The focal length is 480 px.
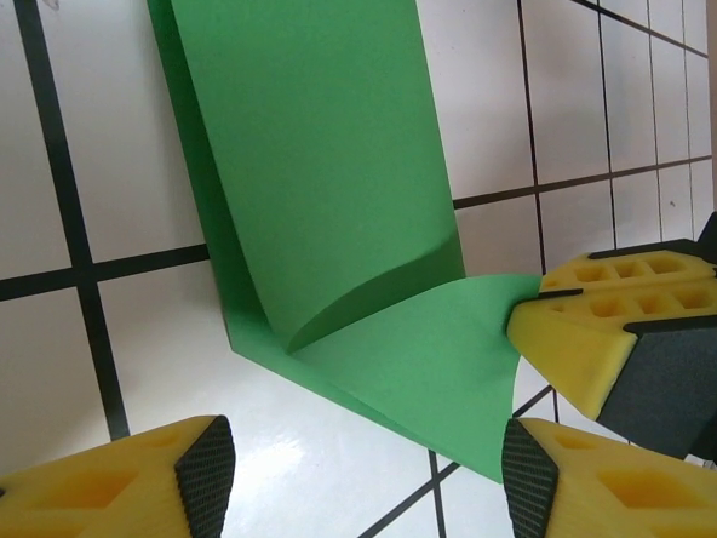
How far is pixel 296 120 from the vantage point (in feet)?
0.44

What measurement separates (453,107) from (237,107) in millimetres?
95

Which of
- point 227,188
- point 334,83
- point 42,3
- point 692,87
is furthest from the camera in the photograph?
point 692,87

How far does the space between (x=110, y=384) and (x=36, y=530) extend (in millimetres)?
48

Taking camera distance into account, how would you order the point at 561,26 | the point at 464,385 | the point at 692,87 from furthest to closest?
the point at 692,87, the point at 561,26, the point at 464,385

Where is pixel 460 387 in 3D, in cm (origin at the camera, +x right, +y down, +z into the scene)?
(3.7, 4.2, 17.1)

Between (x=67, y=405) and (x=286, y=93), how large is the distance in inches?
3.62

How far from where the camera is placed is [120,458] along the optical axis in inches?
2.87

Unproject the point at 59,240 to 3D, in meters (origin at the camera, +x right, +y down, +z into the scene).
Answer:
(-0.060, -0.006, 0.096)

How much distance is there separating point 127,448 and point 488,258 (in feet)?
0.53

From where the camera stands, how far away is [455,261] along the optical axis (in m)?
0.18

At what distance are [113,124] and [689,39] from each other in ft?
1.69

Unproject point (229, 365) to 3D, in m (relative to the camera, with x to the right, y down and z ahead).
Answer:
(-0.033, 0.024, 0.122)

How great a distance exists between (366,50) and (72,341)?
0.385 ft

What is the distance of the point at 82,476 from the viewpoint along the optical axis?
7.0 cm

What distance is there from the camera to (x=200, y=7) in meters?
0.11

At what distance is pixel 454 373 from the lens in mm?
167

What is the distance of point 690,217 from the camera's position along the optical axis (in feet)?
1.43

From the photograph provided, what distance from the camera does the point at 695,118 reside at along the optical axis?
0.45 metres

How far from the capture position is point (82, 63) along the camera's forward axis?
0.10 meters

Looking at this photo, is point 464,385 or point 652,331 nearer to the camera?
point 652,331

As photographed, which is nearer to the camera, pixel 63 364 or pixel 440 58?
pixel 63 364

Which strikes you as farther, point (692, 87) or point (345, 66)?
point (692, 87)
